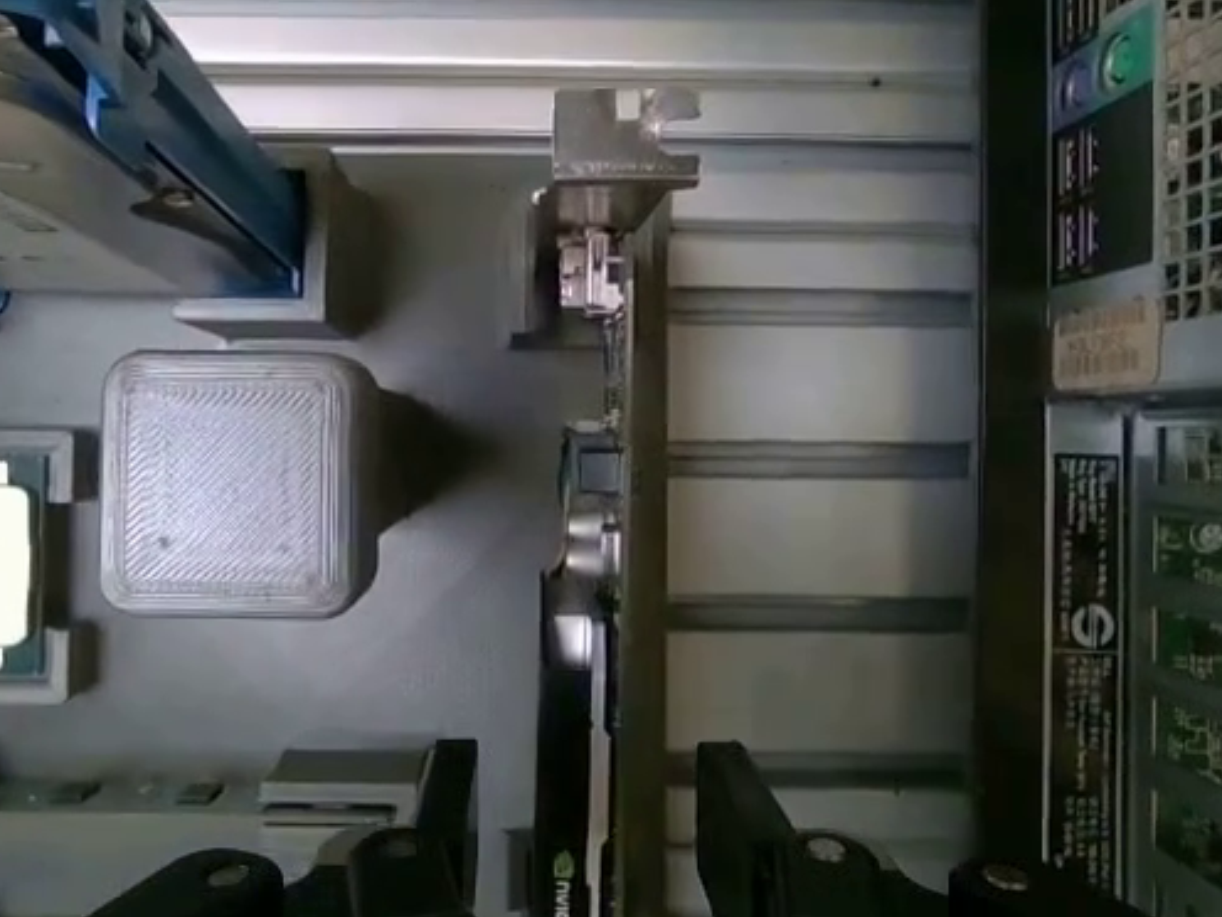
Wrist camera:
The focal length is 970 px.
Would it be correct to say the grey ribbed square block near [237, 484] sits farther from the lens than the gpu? No.
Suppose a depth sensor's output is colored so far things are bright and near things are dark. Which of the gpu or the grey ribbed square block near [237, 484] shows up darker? The grey ribbed square block.
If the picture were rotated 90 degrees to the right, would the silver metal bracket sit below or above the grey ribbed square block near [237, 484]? Below.
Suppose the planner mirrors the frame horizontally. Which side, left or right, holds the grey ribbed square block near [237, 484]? Right.
